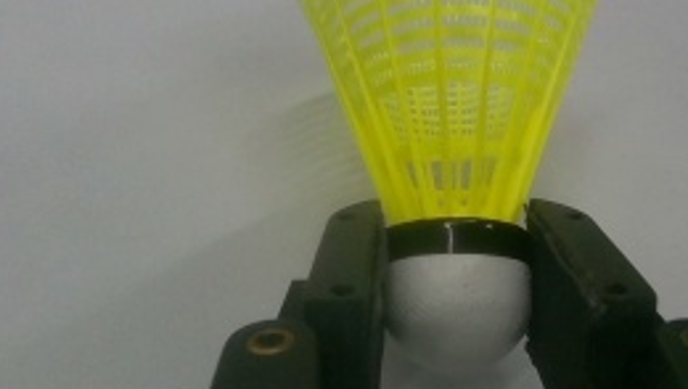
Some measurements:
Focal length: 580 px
**Question:** Tell me the distance between the yellow shuttlecock seen at column 453, row 70 and the white rounded cork seen at column 459, row 310.
**Answer:** 4 centimeters

**Question:** Tell me the distance between the point at column 281, row 22 and the point at column 625, row 99.
**Answer:** 10 centimeters

**Question:** Tell me the distance between the point at column 464, row 107 and the point at column 292, row 231.
**Answer:** 6 centimeters

**Question:** Tell me the distance between the point at column 649, row 41 and the point at column 80, row 276.
**Answer:** 18 centimeters

**Question:** From where this photo was taken, how far away is the yellow shuttlecock seen at column 453, row 70?
**Answer:** 8 centimeters

**Question:** I need to know which of the point at column 464, row 107 and the point at column 281, row 22 is farther from the camera.
**Answer:** The point at column 281, row 22

**Question:** Is the point at column 292, row 231 or is the point at column 485, row 56 the farther one from the camera?
**Answer:** The point at column 292, row 231

